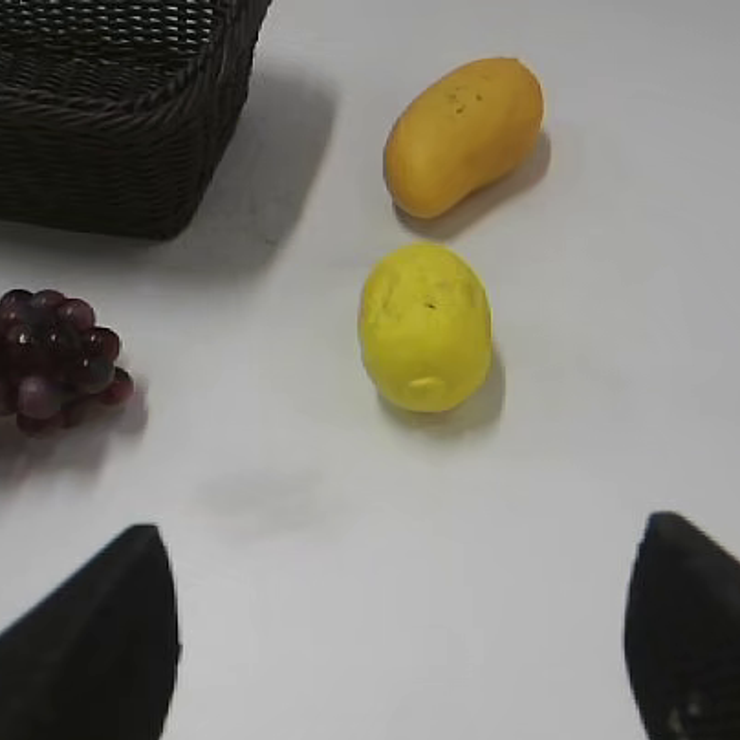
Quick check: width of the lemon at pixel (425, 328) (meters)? 0.056 m.
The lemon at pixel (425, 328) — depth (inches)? 14.5 in.
